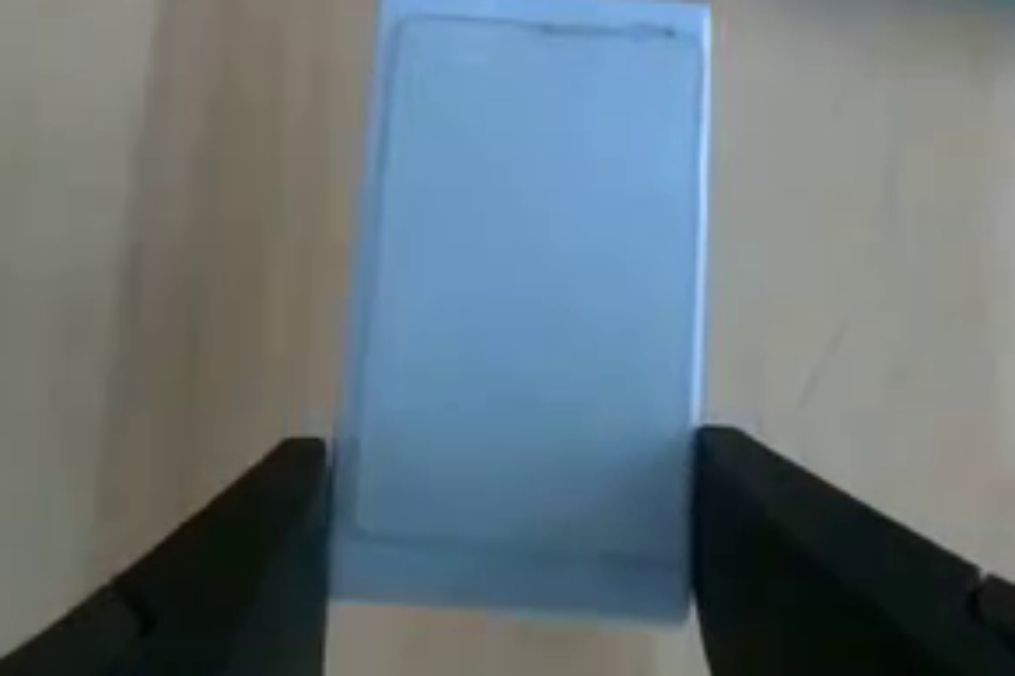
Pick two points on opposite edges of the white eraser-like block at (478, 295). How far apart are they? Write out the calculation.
Physical size ≈ 3.2 cm
Opposite edges: (355, 287), (701, 312)
Apparent size = sqrt((701 - 355)^2 + (312 - 287)^2) = 347 px
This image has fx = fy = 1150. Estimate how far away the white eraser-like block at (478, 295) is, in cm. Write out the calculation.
Depth = focal length * physical size / apparent size = 1150 * 3.2 / 347 = 10.6 cm
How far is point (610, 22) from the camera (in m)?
0.112
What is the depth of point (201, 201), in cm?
15.8
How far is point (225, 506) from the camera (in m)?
0.089
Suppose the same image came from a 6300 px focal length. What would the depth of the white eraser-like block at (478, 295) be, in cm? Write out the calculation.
Depth = focal length * physical size / apparent size = 6300 * 3.2 / 347 = 58.1 cm
